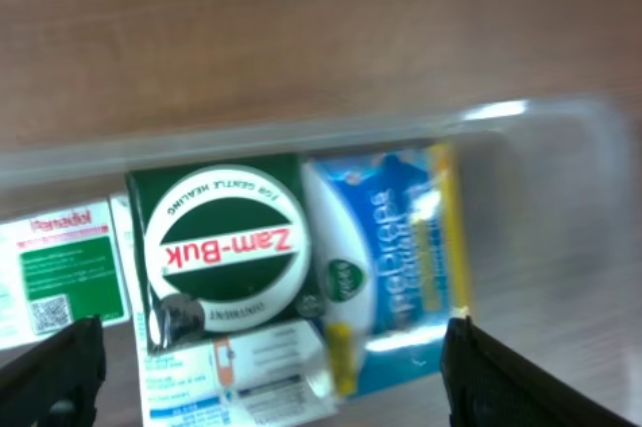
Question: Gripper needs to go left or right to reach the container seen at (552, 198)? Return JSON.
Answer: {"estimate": "right"}

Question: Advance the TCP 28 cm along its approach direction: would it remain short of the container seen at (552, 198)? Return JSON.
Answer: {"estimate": false}

